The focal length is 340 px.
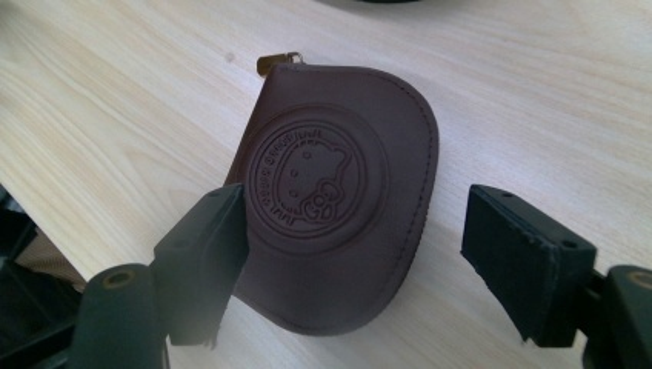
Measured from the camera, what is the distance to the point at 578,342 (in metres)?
0.100

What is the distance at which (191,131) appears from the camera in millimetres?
185

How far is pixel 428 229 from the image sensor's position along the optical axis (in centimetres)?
14.3

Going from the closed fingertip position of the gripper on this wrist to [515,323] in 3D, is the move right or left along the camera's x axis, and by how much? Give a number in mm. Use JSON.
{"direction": "right", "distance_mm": 35}

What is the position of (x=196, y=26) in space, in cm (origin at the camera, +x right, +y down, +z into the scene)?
(-7.6, -9.3, 19.6)

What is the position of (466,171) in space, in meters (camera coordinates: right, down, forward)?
(0.060, -0.005, 0.143)

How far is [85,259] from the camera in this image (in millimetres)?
191

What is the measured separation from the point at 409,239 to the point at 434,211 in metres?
0.030

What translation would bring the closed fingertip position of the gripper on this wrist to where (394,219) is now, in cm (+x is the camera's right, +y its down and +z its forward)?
(1.6, 0.6, 0.9)

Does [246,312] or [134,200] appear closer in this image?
[246,312]

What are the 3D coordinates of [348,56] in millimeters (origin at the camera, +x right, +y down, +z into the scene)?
(11, -64, 166)

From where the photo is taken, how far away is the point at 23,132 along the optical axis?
0.222 metres

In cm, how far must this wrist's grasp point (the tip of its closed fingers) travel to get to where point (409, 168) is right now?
2.8

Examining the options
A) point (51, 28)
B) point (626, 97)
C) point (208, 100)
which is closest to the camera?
point (626, 97)

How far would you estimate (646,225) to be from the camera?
0.123m

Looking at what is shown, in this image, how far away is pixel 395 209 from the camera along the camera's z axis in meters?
0.122

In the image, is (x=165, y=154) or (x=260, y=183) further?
(x=165, y=154)

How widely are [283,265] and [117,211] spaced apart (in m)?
0.120

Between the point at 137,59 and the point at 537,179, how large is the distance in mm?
227

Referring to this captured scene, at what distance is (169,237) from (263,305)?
7.0 cm

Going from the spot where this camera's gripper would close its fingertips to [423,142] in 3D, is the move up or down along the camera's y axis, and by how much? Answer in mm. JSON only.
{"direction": "up", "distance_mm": 22}

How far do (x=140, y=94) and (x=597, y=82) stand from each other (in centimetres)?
23.1

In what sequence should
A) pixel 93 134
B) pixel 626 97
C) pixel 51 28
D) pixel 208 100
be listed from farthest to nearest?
pixel 51 28
pixel 93 134
pixel 208 100
pixel 626 97

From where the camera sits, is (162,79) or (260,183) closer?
(260,183)

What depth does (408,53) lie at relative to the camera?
15.8cm

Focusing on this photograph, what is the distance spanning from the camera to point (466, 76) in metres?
0.149
